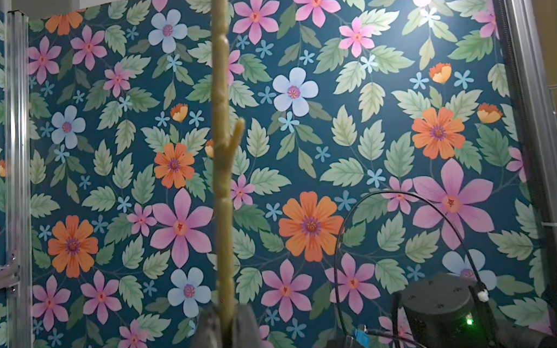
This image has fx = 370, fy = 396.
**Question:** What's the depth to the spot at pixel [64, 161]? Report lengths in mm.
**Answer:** 750

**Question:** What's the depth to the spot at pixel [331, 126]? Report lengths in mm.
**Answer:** 708

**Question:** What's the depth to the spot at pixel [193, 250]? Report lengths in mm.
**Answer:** 736

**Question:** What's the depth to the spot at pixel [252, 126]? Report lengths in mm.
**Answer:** 717

